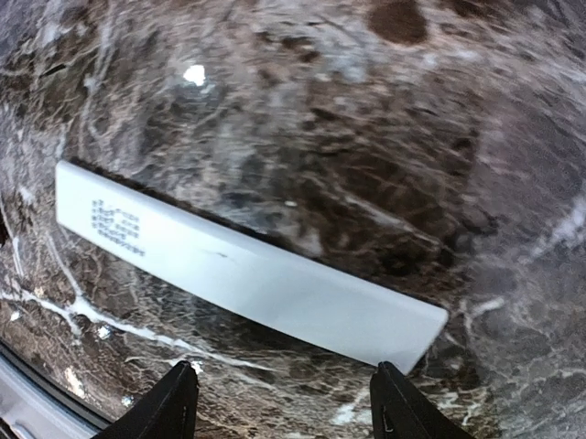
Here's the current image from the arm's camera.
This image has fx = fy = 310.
Prompt: For the log: distance between pixel (93, 390) and pixel (68, 326)? In millimeters, please. Roughly is fine. Return JSON.
Response: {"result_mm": 61}

Prompt: At what distance from the camera does pixel (37, 307) appear? In millimeters, please. Roughly is fine. Return JSON.
Response: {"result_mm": 155}

Prompt: how about pixel (403, 170), is it farther than 130 mm from the camera
Return JSON.
Response: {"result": false}

Prompt: What depth does the camera see pixel (30, 373) at? In millimeters, please. Roughly is fine. Return JSON.
Response: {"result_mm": 211}

